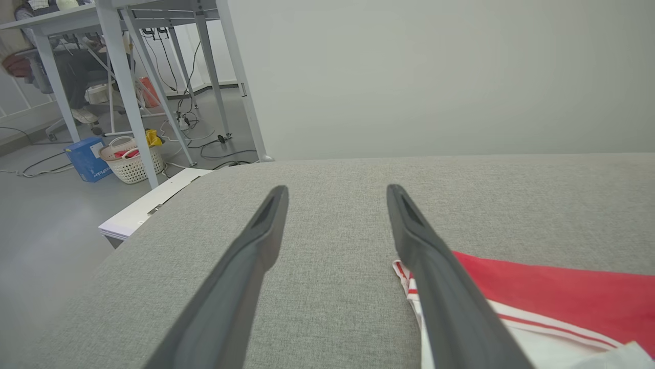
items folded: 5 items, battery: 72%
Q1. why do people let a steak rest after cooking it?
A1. resting helps the meat hold on to its juices when you cut it.

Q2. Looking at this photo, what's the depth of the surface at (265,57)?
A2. 23.7 inches

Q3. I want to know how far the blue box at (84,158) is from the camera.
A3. 51.0 inches

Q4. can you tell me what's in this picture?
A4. two dark gripper fingers reach over a grey textured surface with some fabric at the lower right, and a table, cables and a few items on the floor stand in the background.

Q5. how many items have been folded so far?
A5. 5 items

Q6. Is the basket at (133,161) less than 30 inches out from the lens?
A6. No

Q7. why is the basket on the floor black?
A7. it isn't black, the basket on the floor is a whitish cream color.

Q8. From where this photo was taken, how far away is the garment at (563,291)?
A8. 7.3 inches

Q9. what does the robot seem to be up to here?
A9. it looks like it's getting ready to handle a piece of red and white cloth.

